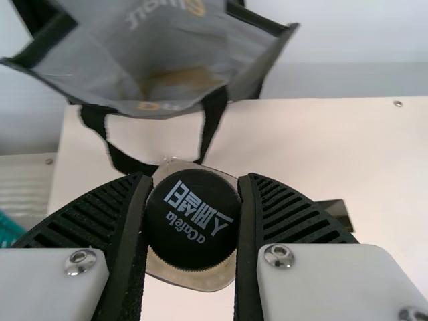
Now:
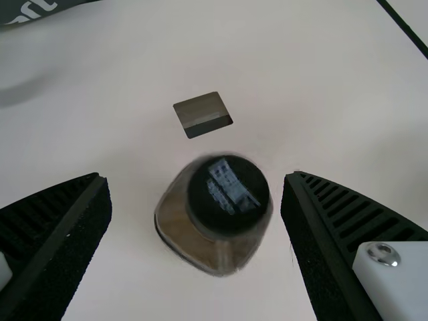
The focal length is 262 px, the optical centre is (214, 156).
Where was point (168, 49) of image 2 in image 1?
[305, 152]
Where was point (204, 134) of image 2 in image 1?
hidden
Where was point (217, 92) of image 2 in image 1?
[342, 199]
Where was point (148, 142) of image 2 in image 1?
hidden
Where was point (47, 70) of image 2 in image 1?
[213, 149]
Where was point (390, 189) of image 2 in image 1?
out of view
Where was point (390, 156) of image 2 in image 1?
out of view
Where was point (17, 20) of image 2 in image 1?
hidden
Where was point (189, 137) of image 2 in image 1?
hidden
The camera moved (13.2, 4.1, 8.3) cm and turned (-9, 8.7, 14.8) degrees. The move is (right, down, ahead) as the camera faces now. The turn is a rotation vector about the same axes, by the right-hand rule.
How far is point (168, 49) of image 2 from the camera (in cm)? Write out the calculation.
Same point in image 1: (305, 152)
Lens distortion: small
Without the rotation = (305, 152) rotated by (9, -8.7, -14.8) degrees = (255, 94)
Shift in x = 255 − 168 = 87 px
Pixels from centre = 255 − 214 = 41 px
Depth = (focal length × move right − pixels from centre × move ahead) / shift = (262 × 13.2 − 41 × 8.3) / 87 = (3458.4 − 340.3) / 87 = 3118.1 / 87 = 35.8 cm
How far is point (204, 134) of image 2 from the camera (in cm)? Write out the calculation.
Same point in image 1: hidden, so can't triangulate
Depth ≈ 31.5 cm
